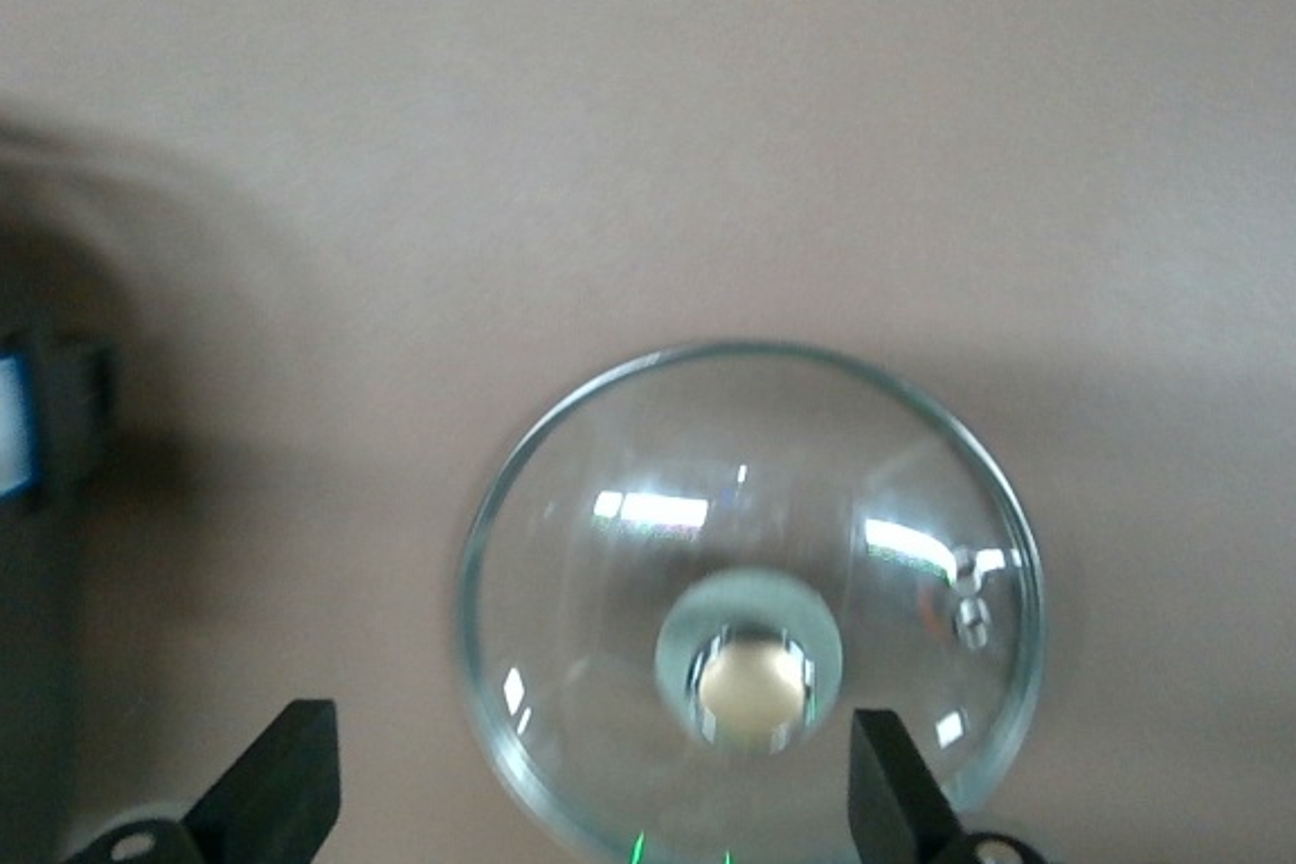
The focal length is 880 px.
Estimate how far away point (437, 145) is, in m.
0.343
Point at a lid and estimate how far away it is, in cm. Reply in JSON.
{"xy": [754, 615], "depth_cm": 31.8}
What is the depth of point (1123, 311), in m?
0.337
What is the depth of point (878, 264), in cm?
34.0
